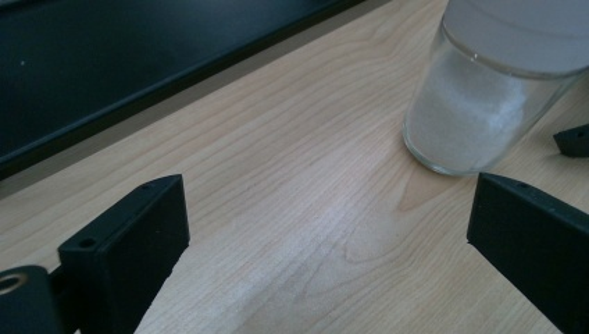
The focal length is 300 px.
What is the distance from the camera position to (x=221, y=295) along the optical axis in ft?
0.593

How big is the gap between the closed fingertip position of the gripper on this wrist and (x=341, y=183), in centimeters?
10.9

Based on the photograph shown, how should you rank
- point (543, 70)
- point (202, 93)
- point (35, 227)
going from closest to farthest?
1. point (543, 70)
2. point (35, 227)
3. point (202, 93)

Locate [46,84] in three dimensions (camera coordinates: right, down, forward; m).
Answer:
(-0.211, -0.071, 0.254)

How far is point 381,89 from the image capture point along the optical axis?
0.271m

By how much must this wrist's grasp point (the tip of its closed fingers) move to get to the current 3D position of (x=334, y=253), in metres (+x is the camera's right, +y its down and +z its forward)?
(0.016, 0.048, 0.079)

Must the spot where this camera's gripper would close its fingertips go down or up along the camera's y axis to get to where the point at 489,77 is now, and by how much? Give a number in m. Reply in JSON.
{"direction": "up", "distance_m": 0.056}

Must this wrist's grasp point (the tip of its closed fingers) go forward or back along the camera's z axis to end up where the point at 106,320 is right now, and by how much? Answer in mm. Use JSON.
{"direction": "back", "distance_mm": 54}

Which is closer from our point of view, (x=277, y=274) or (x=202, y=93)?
(x=277, y=274)

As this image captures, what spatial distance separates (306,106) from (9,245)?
22.4 centimetres

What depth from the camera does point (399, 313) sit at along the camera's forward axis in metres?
0.175

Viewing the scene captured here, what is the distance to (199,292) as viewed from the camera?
7.15 inches

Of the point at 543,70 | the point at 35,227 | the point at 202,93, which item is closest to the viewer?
the point at 543,70

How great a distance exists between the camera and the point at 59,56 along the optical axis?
0.901 ft

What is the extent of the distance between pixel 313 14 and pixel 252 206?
0.215m

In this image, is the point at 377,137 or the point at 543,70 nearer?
the point at 543,70

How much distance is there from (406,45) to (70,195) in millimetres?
321

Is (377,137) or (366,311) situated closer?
(366,311)

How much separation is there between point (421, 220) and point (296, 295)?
9.7 centimetres

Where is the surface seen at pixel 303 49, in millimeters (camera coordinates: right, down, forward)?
(9, -119, 304)

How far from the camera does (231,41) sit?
11.20 inches

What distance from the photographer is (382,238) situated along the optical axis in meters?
0.197

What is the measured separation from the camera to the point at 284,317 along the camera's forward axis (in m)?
0.174

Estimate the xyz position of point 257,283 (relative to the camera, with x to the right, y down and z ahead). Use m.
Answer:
(-0.023, 0.071, 0.184)

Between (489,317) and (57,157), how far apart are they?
0.312 m

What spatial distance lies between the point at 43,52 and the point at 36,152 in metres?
0.121

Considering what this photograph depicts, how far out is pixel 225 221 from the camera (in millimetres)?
204
